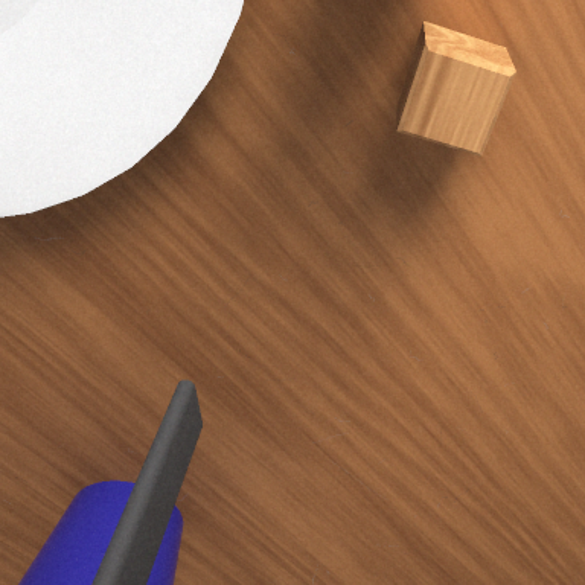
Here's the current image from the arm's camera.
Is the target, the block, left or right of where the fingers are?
right

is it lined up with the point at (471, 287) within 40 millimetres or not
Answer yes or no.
no

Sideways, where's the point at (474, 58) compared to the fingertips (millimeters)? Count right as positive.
+19

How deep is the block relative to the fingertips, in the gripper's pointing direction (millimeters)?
94

